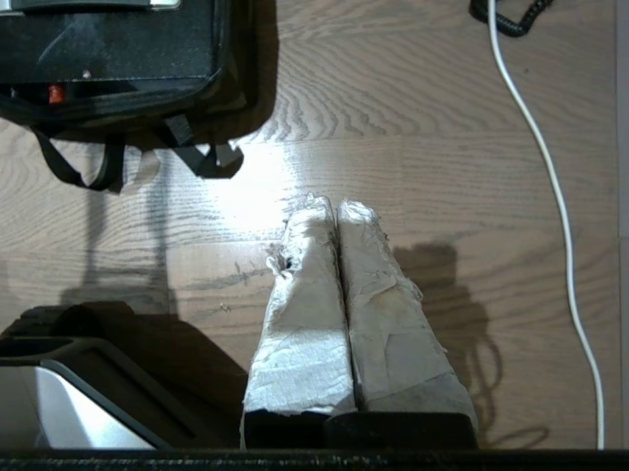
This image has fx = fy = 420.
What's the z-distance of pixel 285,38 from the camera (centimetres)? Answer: 56.1
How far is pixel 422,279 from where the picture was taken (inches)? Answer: 22.6
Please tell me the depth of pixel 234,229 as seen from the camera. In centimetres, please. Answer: 56.7
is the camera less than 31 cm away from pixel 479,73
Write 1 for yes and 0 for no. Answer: 0
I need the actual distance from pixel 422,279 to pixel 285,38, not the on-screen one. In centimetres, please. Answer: 37.1
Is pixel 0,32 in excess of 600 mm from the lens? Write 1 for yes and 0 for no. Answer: 0
